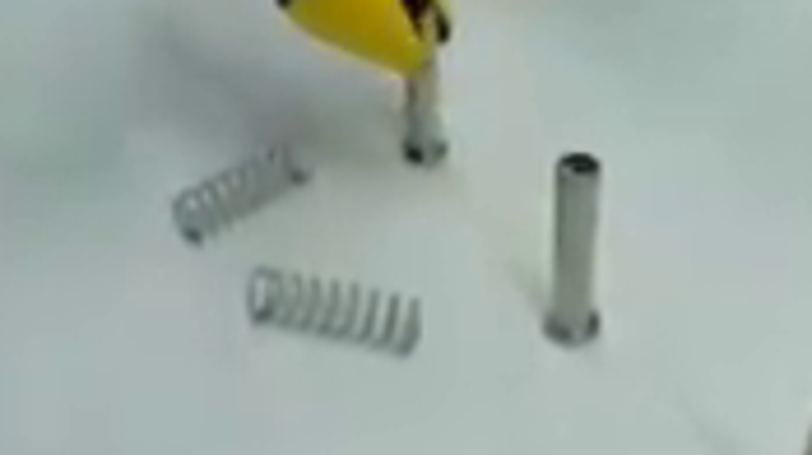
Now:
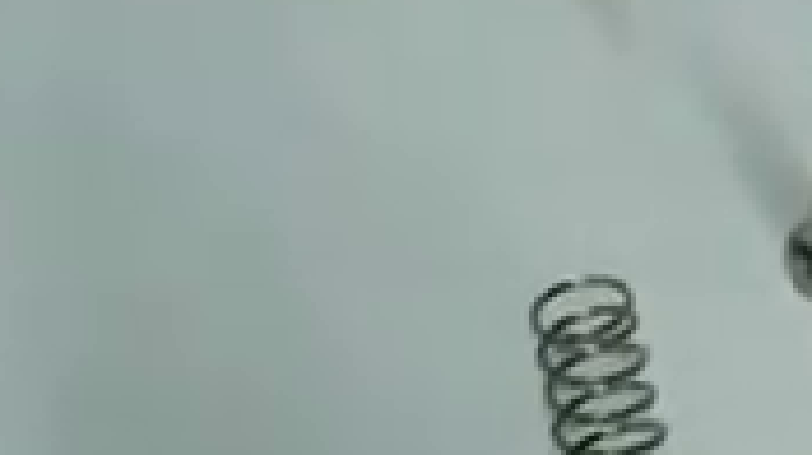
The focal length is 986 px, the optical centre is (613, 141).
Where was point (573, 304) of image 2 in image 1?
out of view
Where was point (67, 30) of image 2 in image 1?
[164, 393]
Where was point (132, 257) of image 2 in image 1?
out of view
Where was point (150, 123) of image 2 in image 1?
out of view
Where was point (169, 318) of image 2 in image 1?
out of view
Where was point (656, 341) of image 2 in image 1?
out of view
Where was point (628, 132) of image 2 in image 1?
out of view
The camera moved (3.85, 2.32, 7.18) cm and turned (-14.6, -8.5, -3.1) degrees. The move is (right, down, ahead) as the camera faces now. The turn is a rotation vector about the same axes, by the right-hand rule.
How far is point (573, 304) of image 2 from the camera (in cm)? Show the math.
Same point in image 1: out of view, so can't triangulate
Depth ≈ 15.3 cm
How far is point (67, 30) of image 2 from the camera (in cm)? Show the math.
Same point in image 1: (164, 393)
Lens distortion: too large to triangulate
Depth ≈ 20.4 cm
